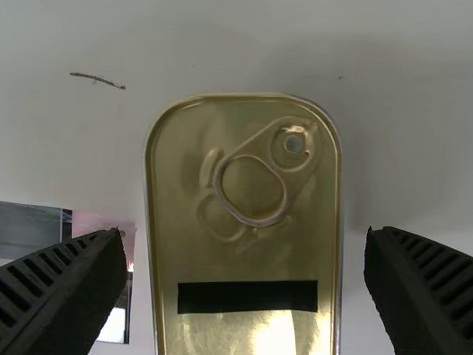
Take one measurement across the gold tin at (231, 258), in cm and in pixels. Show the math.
True size: about 5.9 cm
Edge pixels: (150, 260), (340, 257)
Apparent size = sqrt((340 - 150)^2 + (260 - 257)^2) = 190 px
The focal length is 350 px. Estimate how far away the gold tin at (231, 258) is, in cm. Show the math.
Depth = focal length * true size / apparent size = 350 * 5.9 / 190 = 10.9 cm
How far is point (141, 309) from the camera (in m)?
0.162
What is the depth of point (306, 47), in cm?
14.1
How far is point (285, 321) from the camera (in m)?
0.111
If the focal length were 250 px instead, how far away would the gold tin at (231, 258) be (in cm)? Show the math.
Depth = focal length * true size / apparent size = 250 * 5.9 / 190 = 7.8 cm
